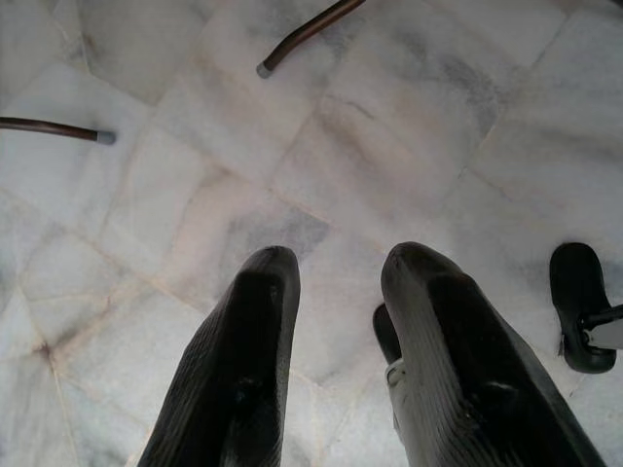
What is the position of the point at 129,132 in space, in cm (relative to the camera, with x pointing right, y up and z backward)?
(-36.6, 20.0, -77.4)

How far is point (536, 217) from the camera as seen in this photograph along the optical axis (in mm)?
640

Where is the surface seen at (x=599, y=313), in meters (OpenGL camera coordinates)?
(0.403, -0.113, -0.563)

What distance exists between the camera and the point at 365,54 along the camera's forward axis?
69.9 centimetres

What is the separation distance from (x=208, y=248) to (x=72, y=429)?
0.43 meters

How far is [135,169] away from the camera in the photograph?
760 millimetres

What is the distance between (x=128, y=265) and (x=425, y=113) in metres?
0.60

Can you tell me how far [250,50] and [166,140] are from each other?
0.23 m

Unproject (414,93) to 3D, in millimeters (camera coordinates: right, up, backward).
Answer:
(169, 242, -681)

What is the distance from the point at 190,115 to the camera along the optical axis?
74.8 centimetres

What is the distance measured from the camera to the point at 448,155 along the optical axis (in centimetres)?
66.6

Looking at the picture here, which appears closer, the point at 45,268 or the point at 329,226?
the point at 329,226

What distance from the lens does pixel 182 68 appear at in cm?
76.8

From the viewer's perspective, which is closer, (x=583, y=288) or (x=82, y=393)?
(x=583, y=288)

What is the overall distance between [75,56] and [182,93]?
28.6 cm

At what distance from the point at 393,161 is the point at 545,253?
0.938ft

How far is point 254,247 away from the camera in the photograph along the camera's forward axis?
703 mm

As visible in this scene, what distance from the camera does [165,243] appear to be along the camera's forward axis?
733 millimetres

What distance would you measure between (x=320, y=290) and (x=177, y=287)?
0.868 ft

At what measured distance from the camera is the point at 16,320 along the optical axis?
0.78m
